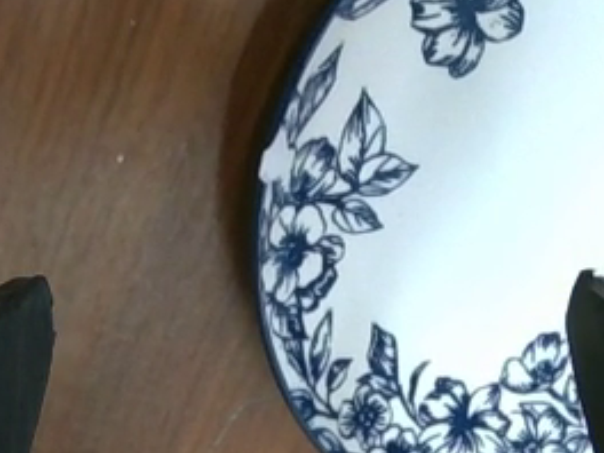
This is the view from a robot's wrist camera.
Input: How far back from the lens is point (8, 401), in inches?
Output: 5.1 inches.
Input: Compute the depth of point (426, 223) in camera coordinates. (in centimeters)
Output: 25.6 centimeters.
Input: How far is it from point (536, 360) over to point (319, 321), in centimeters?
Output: 8.2 centimeters.
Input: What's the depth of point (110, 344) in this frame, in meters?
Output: 0.248 meters.
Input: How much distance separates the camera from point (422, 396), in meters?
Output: 0.276 meters.
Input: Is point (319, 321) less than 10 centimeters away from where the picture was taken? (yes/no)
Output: No.
